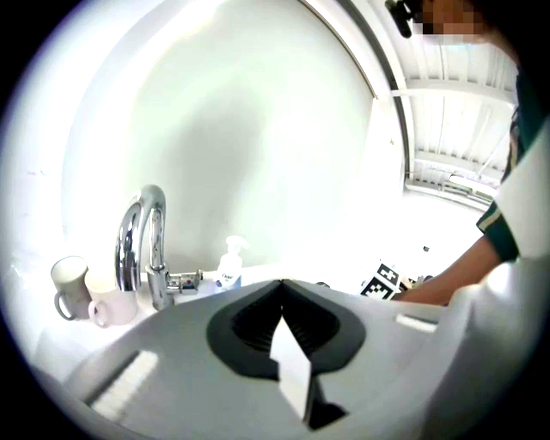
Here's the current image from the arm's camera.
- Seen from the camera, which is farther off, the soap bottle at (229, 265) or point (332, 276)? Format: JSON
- {"estimate": "point (332, 276)"}
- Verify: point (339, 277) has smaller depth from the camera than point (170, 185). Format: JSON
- {"estimate": false}
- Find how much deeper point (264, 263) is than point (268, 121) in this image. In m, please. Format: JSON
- {"estimate_m": 0.186}
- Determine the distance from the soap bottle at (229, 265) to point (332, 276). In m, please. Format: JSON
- {"estimate_m": 1.229}
